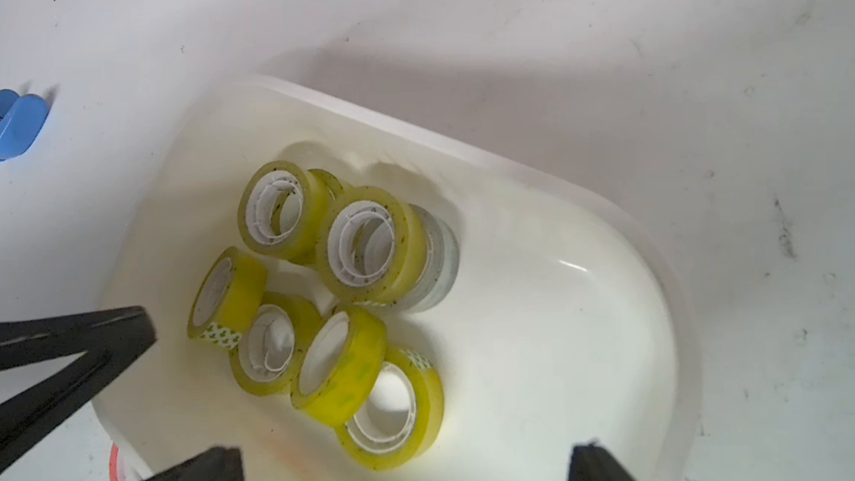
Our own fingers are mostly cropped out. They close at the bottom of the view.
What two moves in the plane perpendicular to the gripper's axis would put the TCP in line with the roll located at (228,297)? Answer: Go 3.4 inches to the left and 2.7 inches down.
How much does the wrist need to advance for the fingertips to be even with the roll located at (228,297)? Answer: 5.3 inches or so.
